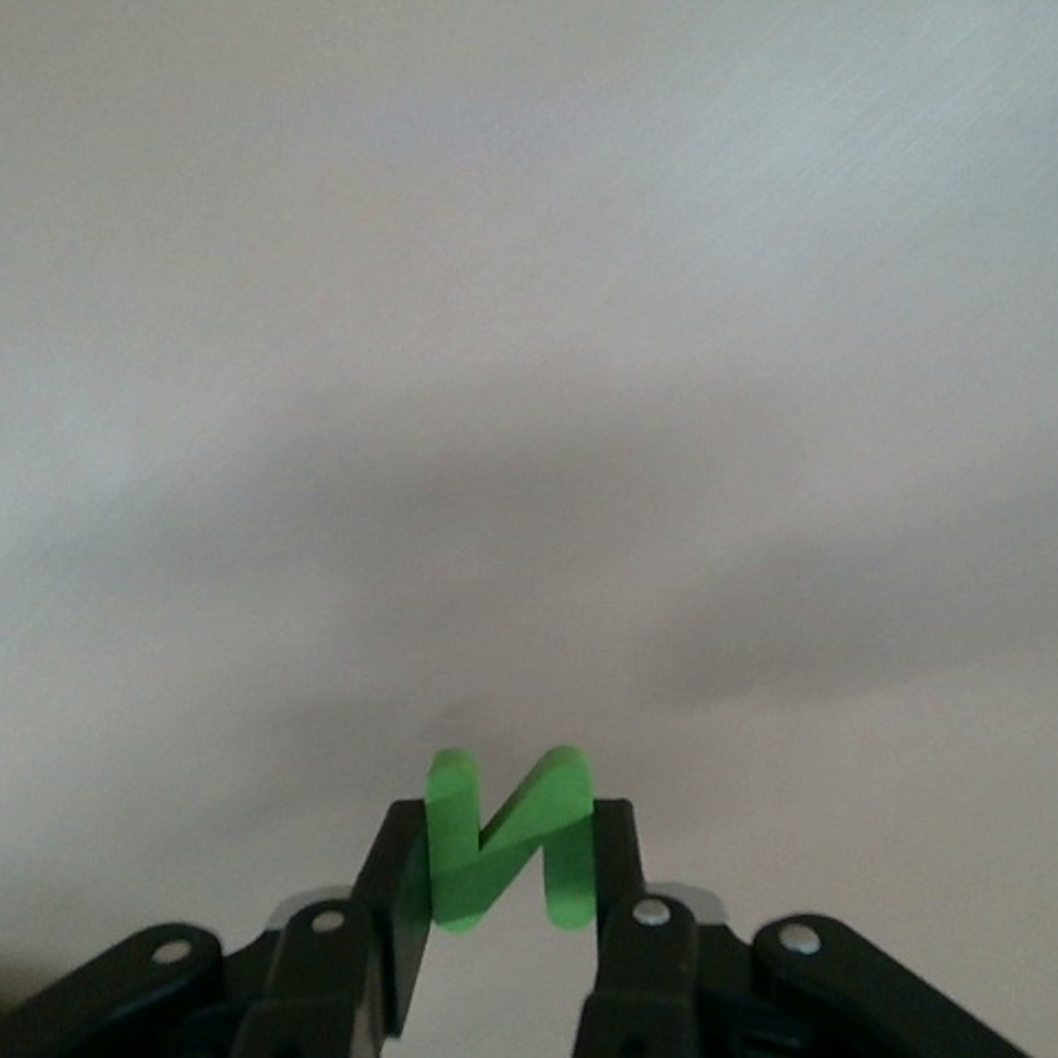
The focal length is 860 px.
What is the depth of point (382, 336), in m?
0.209
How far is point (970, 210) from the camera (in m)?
0.193
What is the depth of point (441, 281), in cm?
20.5
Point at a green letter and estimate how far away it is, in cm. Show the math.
Pixel: (545, 816)
Edge pixels: (429, 841), (592, 836)
Span in the image = sqrt((592 - 429)^2 + (841 - 836)^2) = 163 px
Actual span ≈ 2.8 cm
Distance from the camera = focal length * actual span / span in the image = 860 * 2.8 / 163 = 14.8 cm
